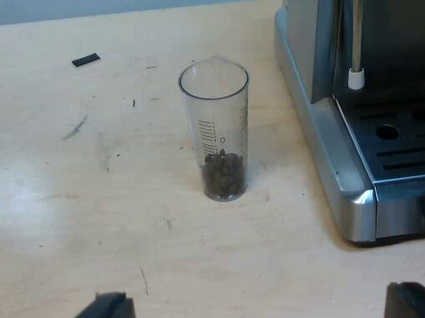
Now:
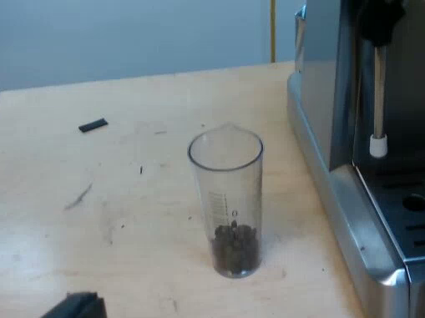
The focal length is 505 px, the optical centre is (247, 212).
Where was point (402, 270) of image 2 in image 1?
[371, 191]
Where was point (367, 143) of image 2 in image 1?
[346, 76]
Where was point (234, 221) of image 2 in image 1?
[222, 150]
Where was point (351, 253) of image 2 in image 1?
[328, 178]
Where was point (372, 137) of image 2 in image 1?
[351, 70]
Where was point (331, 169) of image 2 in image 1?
[312, 102]
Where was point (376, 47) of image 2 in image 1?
out of view
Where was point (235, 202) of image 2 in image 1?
[223, 129]
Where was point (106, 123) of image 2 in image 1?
[99, 58]
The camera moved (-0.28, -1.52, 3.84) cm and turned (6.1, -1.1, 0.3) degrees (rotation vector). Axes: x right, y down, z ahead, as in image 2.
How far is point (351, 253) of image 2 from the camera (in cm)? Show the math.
Match in image 1: (328, 178)
Lens distortion: small
Corrected for the turn = (328, 178) rotated by (-6.1, 1.1, -0.3) degrees = (338, 231)
Parallax in y = 231 - 253 = -22 px
Pixels from centre = 231 - 212 = 19 px
Depth = (focal length · move down - pixels from centre · move ahead) / parallax = (505 · (-1.52) - 19 · 3.84) / (-22) = (-767.6 - 72.96) / (-22) = -840.56 / (-22) = 38.2 cm
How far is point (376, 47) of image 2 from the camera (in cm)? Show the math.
Match in image 1: out of view, so can't triangulate
Depth ≈ 34.2 cm
